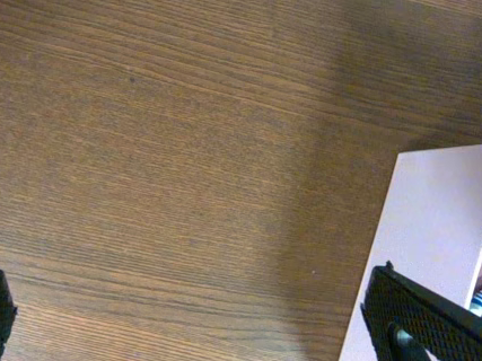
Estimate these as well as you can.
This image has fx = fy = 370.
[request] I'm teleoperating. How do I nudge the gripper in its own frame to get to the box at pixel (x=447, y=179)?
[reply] You'd move 14.8 centimetres to the right, 3.1 centimetres down and 11.2 centimetres forward.
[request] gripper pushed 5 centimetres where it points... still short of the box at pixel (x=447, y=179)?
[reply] Yep
